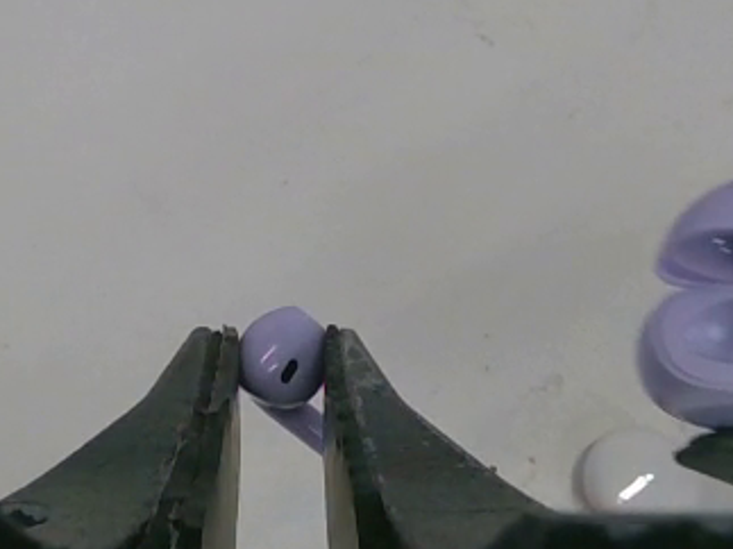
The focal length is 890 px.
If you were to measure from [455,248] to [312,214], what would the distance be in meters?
0.08

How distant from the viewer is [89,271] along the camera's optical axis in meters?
0.45

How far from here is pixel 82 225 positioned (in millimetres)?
455

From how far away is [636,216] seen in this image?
0.48 meters

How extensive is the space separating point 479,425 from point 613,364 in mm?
74

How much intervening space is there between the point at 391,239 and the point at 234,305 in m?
0.09

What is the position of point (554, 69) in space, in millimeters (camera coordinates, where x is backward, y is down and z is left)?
(-517, -118, -107)

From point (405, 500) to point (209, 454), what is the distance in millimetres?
23

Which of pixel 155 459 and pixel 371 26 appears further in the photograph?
pixel 371 26

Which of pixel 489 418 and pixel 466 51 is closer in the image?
pixel 489 418

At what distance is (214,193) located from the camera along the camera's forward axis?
1.537 feet

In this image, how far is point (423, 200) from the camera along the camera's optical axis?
0.48 m

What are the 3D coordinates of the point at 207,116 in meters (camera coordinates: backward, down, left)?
(-0.488, -0.088, 0.089)

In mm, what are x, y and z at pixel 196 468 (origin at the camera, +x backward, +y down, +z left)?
(-87, 19, 17)

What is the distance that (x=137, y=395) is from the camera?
0.42 meters

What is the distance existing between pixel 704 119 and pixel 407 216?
0.18 metres

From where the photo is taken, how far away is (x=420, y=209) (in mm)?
474

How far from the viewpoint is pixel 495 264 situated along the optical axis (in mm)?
464

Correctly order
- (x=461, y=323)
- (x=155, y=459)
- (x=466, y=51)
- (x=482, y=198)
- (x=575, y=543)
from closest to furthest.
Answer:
(x=575, y=543) < (x=155, y=459) < (x=461, y=323) < (x=482, y=198) < (x=466, y=51)

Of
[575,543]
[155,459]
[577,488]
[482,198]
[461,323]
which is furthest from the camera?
[482,198]

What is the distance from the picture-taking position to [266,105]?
49.4cm

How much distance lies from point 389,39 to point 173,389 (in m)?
0.43

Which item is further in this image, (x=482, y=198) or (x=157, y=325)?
(x=482, y=198)
